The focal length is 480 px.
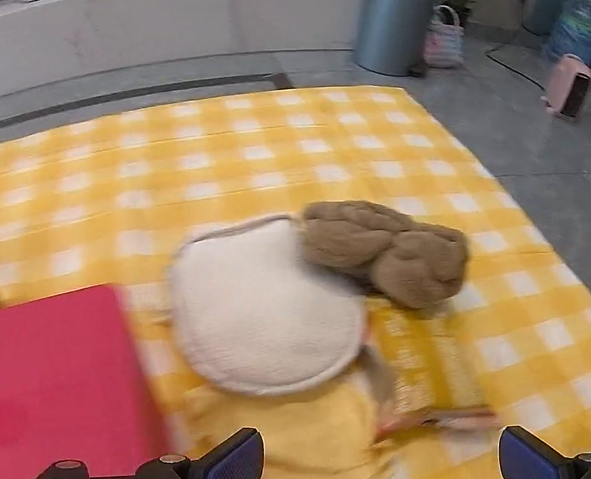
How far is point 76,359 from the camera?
174mm

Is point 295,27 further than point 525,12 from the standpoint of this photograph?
No

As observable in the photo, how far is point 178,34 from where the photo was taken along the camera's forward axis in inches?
59.12

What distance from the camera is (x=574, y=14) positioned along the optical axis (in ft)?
6.223

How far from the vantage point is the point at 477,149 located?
1304 millimetres

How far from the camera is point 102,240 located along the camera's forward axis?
375 millimetres

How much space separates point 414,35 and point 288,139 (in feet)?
4.105

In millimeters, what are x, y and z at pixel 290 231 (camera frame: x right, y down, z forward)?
(-4, -6, 360)

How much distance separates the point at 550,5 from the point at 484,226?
229.2 centimetres

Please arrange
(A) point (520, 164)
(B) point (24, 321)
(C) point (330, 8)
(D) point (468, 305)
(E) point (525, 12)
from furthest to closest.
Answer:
(E) point (525, 12) > (C) point (330, 8) > (A) point (520, 164) > (D) point (468, 305) > (B) point (24, 321)

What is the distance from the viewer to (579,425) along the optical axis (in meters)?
0.282

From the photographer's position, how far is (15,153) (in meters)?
0.467

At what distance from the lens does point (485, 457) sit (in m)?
0.266

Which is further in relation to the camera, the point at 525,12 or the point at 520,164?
the point at 525,12

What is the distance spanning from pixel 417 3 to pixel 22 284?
148.4cm

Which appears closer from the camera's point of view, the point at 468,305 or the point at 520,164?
the point at 468,305

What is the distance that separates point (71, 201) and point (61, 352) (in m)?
0.273

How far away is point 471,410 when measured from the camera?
25.9 cm

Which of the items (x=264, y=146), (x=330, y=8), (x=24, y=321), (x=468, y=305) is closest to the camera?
(x=24, y=321)

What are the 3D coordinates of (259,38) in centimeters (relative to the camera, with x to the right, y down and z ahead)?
(-15.0, -71.7, 160.2)

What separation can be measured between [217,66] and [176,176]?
4.018 feet

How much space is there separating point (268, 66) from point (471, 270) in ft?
4.414

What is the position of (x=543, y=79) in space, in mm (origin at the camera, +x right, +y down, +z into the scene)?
(1059, -764, 1863)
